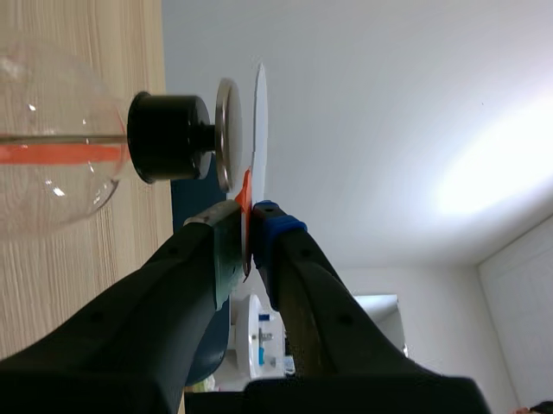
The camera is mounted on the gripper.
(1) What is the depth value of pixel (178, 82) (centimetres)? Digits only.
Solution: 108.7
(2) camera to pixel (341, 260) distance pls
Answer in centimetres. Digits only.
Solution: 252.3
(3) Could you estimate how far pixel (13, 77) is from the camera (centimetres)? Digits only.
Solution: 22.2
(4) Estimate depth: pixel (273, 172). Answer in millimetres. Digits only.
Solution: 1557
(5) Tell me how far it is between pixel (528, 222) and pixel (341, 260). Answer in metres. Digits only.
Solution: 1.195
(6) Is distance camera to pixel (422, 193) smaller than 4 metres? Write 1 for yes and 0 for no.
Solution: 1
